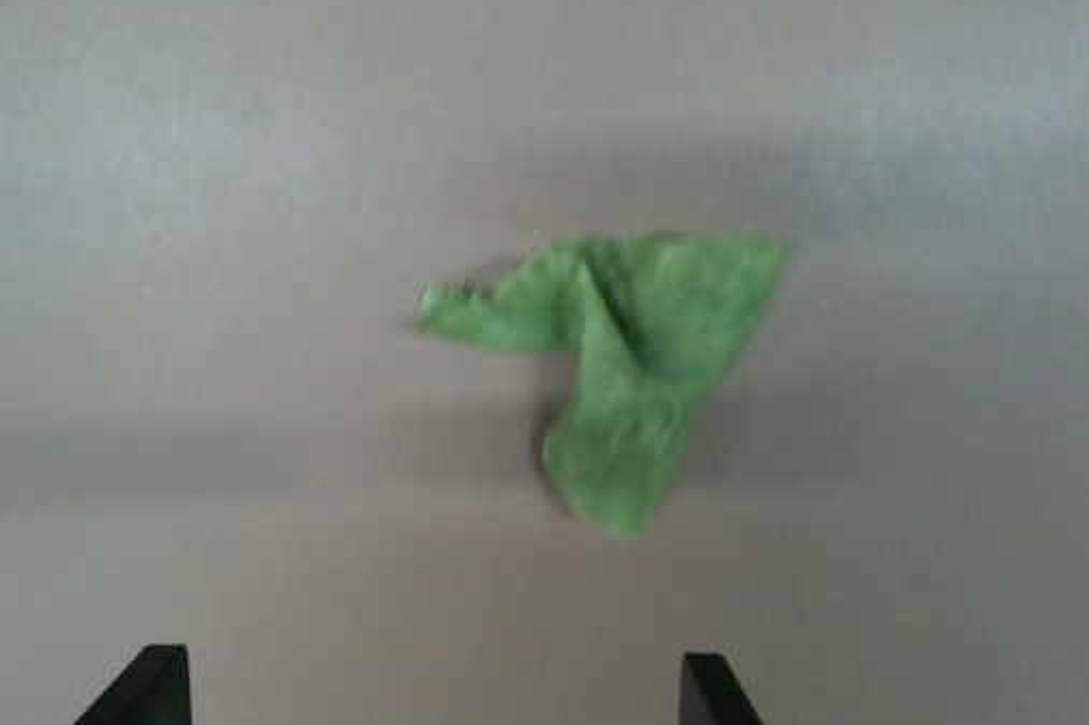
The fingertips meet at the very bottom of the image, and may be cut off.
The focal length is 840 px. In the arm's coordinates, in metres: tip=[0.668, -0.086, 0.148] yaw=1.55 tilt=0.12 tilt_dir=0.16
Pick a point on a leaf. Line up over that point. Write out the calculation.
Leaf: pixel (661, 313)
Going straight down, the gripper lands at: (452, 461)
Error right in the image ≈ 0.073 m
Error up in the image ≈ 0.058 m
Image right, in the arm's axes = (cos(yaw), sin(yaw)) = (cos(1.55), sin(1.55)) = (0.021, 1.000)
Image up, in the arm's axes = (-sin(yaw), cos(yaw)) = (-1.000, 0.021)
Move = error right × image right + error up × image up = 0.073 × (0.021, 1.000) + 0.058 × (-1.000, 0.021) = (-0.056, 0.074) m
Target = tip + move = (0.668, -0.086) + (-0.056, 0.074) = (0.612, -0.012) m
Length of the move = √((-0.056)² + 0.074²) = 0.093 m
Lined up already (within 0.02 m)? 0.093 ≥ 0.02, so no
